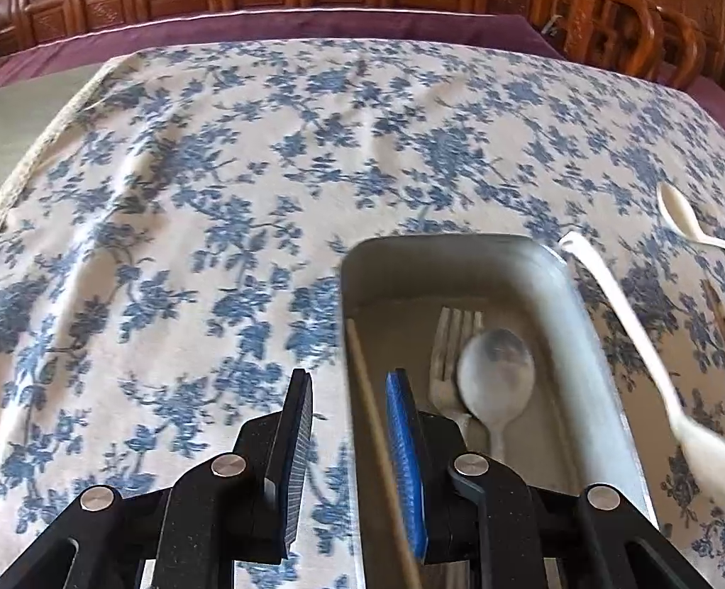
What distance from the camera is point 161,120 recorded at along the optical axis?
1.240 ft

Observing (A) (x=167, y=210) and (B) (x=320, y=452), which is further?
(A) (x=167, y=210)

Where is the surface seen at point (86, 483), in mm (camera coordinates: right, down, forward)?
(-142, 101, 179)

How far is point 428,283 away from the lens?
24.8 cm

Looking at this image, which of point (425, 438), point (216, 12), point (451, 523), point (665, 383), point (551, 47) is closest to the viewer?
point (451, 523)

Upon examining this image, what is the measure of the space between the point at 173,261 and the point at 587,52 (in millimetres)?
997

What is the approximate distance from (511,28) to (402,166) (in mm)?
908

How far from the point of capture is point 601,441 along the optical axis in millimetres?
178

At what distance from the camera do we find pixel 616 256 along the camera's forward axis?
0.300 meters

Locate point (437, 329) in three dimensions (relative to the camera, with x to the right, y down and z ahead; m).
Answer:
(0.040, 0.019, 0.233)

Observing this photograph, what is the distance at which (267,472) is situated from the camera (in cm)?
8.2

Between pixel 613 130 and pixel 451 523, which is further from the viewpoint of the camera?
pixel 613 130

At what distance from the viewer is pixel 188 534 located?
0.061 meters

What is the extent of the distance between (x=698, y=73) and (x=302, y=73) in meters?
0.792

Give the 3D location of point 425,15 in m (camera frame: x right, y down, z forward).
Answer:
(0.169, -0.723, 0.959)

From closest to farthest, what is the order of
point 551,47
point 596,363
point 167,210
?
point 596,363 → point 167,210 → point 551,47

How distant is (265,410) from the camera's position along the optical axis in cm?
21.6

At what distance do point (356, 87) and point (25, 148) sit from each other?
1.256 ft

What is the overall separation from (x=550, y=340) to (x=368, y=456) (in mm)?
121

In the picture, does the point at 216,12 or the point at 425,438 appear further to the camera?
the point at 216,12

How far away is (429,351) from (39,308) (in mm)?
260

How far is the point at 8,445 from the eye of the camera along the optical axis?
180 mm

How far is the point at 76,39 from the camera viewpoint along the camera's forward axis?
0.905 meters
